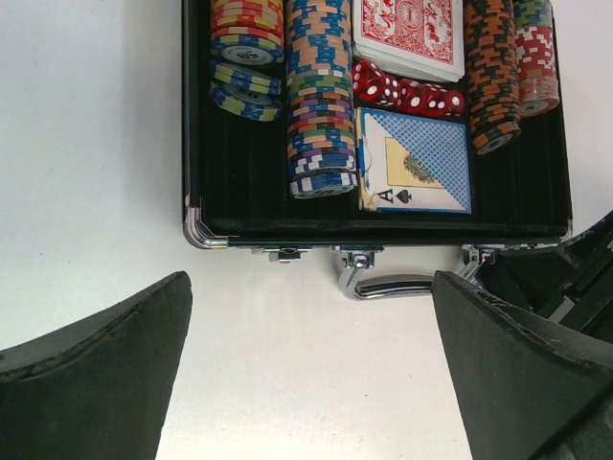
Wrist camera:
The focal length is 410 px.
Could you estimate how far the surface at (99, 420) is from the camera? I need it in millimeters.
about 86 mm
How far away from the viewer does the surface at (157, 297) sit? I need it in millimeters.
about 118 mm
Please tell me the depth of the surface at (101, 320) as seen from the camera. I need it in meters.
about 0.099 m
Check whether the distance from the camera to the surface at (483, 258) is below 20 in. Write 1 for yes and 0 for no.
1
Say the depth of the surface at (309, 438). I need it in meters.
about 0.252 m
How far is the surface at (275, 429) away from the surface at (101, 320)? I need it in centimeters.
about 17.7 cm
